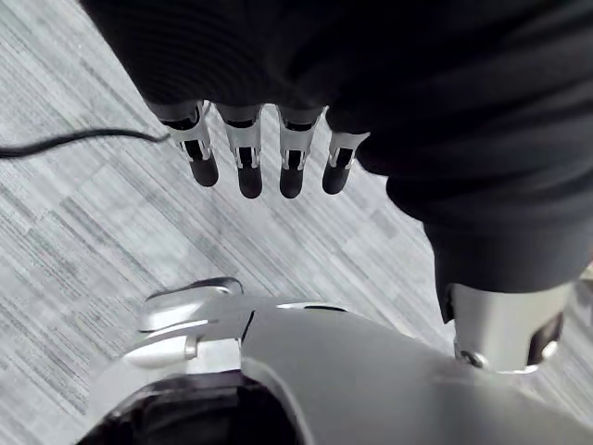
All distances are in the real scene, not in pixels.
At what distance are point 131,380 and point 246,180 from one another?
0.131 m

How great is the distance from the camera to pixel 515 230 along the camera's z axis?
5.9 cm

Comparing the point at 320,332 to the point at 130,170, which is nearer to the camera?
the point at 320,332

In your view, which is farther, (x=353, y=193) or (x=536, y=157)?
(x=353, y=193)

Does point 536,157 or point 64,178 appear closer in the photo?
point 536,157

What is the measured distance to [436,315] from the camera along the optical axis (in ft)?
1.987

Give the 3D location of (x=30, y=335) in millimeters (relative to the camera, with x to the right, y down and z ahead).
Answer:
(-463, 176, 471)

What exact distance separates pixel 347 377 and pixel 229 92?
0.083 meters

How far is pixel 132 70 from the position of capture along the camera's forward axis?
7.9 centimetres

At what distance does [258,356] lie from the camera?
0.068 meters

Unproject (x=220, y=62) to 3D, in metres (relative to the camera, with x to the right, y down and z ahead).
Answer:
(-0.020, -0.041, 0.067)

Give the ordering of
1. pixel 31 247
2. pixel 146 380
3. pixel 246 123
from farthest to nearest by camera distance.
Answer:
1. pixel 31 247
2. pixel 246 123
3. pixel 146 380

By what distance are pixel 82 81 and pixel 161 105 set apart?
1.929 ft

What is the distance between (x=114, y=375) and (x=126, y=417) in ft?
0.252

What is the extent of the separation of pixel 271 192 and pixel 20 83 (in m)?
0.481

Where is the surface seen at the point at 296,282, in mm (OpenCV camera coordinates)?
(-15, 101, 557)

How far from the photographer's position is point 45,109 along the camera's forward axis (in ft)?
1.625

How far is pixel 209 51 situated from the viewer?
63 millimetres

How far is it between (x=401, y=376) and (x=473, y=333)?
25 millimetres

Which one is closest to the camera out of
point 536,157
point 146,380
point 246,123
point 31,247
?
point 536,157

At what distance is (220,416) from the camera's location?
62mm

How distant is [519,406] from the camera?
85 mm

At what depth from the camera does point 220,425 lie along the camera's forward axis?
0.062 m
